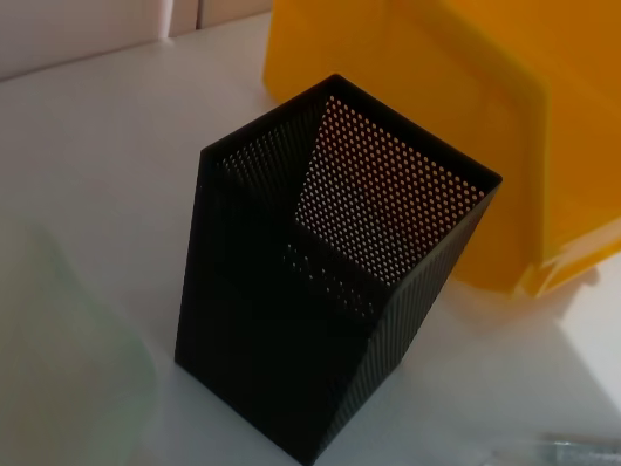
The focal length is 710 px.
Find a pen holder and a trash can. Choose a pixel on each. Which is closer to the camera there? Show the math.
Pen holder: at (327, 271), depth ≈ 20.4 cm
Trash can: at (514, 117), depth ≈ 27.4 cm
Compare the depths: 20.4 < 27.4
Answer: pen holder
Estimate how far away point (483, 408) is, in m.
0.309
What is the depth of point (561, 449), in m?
0.299
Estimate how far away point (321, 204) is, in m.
0.287
